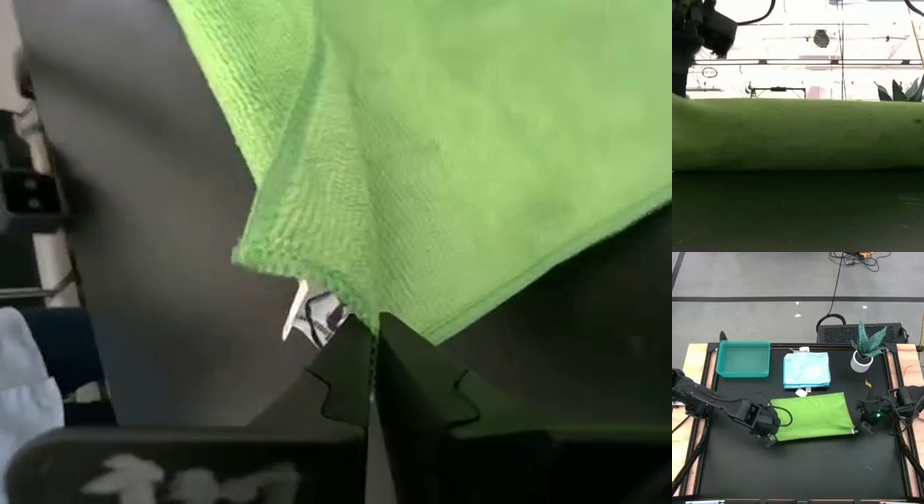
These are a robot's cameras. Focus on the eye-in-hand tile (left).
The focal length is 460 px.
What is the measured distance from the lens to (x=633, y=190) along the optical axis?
0.469ft

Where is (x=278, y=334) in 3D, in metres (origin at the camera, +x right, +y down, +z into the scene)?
(-0.030, 0.042, 0.232)

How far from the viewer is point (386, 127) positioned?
0.17m

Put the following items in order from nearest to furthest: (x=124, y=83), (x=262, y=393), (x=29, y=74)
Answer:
(x=262, y=393) → (x=124, y=83) → (x=29, y=74)

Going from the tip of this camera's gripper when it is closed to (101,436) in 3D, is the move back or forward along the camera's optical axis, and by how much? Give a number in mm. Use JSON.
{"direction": "back", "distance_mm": 75}

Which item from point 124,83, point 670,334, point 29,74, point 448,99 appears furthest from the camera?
point 29,74

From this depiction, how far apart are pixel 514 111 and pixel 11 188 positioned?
362 mm

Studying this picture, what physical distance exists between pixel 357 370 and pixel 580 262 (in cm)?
11.3

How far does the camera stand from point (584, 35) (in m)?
0.15

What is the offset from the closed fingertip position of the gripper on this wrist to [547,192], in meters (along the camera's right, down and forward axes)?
(0.063, -0.039, 0.046)

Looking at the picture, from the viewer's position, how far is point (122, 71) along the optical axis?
31.8 centimetres

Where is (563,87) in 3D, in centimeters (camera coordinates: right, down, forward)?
(7.7, -5.5, 15.4)

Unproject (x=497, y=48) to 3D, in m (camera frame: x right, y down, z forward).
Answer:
(0.058, -0.074, 0.165)

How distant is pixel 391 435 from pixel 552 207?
10.5cm

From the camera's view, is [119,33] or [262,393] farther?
[119,33]

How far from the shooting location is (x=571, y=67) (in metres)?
0.15

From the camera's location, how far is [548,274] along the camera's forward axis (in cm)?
15.9

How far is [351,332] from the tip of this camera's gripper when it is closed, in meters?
0.02

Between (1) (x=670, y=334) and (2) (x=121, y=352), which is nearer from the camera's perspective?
(1) (x=670, y=334)

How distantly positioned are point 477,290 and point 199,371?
0.600 ft

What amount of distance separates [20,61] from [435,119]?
1.421 ft

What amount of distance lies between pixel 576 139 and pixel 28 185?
1.246ft

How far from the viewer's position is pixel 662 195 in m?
0.14

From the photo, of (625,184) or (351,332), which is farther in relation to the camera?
(625,184)

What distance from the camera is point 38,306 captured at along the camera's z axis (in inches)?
85.54

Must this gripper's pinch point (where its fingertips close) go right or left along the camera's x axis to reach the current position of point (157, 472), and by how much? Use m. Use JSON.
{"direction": "left", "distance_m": 0.022}

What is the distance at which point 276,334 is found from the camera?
233mm
